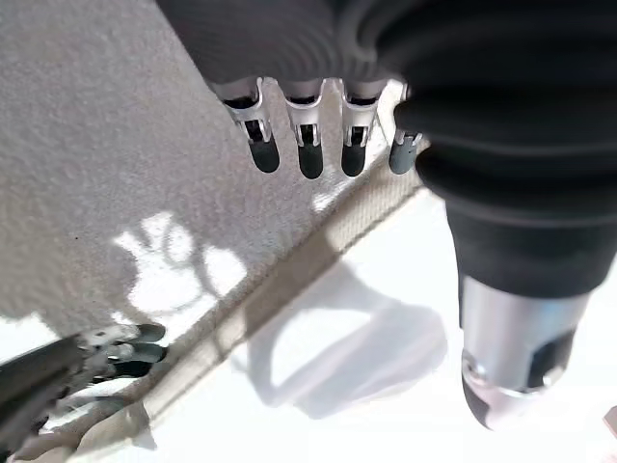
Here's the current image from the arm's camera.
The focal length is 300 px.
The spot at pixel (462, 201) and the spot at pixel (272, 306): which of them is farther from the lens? the spot at pixel (272, 306)
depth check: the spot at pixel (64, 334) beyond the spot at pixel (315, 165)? yes
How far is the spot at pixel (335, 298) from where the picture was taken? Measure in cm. 28.1 centimetres
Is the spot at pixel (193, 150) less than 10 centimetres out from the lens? no
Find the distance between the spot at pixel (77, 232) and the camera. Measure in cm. 28.4 centimetres
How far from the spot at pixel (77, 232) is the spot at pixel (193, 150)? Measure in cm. 13.3 centimetres
